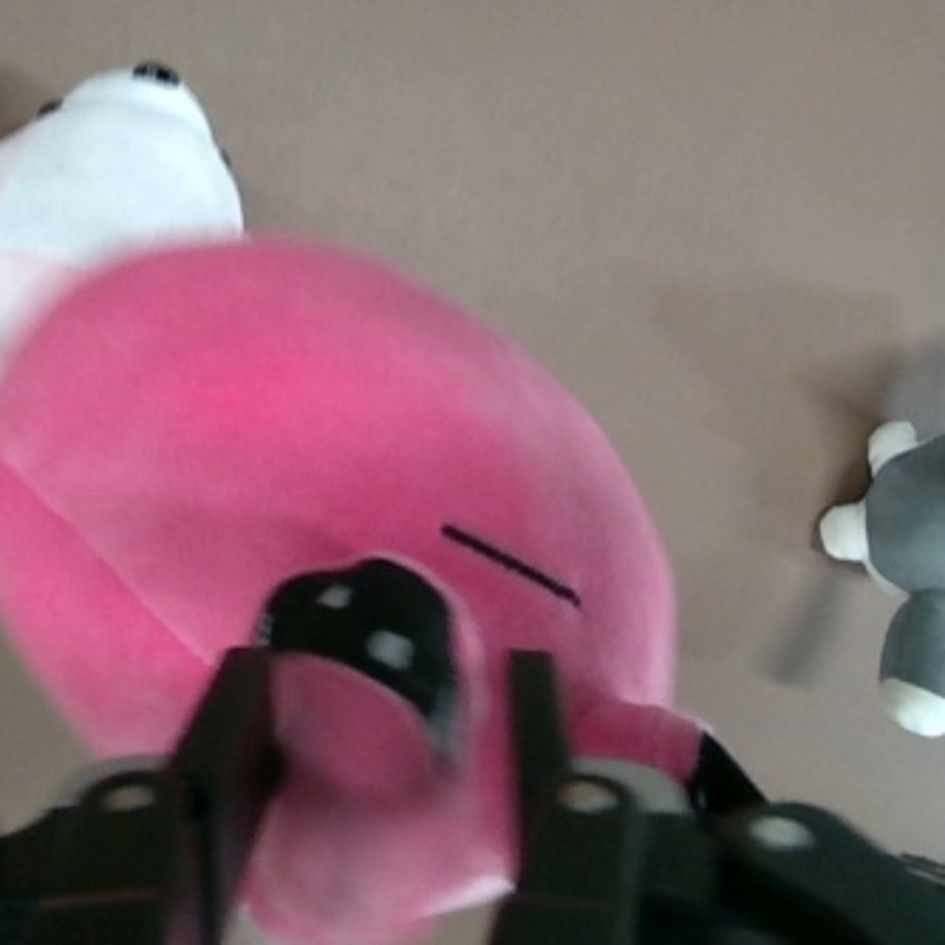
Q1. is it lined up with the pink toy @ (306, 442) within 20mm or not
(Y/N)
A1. N

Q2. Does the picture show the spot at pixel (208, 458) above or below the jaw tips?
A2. above

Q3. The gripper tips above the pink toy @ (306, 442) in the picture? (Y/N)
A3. N

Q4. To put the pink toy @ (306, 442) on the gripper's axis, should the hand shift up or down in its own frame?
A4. up

